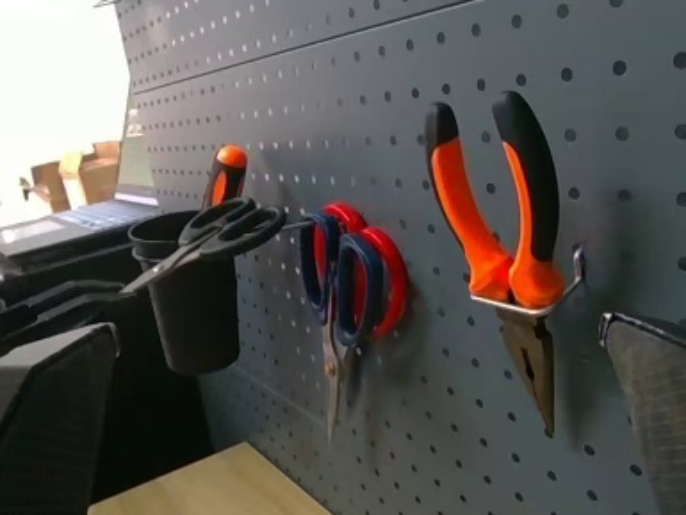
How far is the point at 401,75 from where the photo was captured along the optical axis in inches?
13.95

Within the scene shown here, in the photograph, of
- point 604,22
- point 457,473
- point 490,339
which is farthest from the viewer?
point 457,473

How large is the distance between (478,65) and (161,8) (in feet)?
1.285

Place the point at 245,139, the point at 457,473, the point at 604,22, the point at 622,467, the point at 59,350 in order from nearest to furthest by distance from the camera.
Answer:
the point at 59,350
the point at 604,22
the point at 622,467
the point at 457,473
the point at 245,139

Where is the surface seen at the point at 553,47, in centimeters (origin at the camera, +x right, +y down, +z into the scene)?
(8.0, -8.0, 27.4)

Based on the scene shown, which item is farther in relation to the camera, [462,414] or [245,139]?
[245,139]

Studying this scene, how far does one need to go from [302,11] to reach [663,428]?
0.370 metres

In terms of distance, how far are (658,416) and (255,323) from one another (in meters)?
0.532

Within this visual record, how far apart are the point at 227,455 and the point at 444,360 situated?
15.31 inches

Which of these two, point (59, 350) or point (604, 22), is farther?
point (604, 22)

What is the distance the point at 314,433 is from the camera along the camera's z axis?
0.569 metres

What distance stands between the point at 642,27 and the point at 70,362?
8.87 inches

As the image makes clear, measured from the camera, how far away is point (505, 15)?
29.0cm

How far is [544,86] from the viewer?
0.282 m

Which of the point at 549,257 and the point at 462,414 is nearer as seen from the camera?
the point at 549,257

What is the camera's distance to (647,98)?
0.248 metres

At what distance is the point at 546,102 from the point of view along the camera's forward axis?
283mm

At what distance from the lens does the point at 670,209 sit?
0.825 ft

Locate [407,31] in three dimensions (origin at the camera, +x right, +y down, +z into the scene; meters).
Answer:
(0.030, -0.108, 0.342)

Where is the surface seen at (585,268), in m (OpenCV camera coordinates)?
(0.097, 0.005, 0.288)

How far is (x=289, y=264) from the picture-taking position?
51.8cm

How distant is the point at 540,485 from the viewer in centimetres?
34.8

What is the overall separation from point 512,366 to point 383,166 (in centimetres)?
12.6
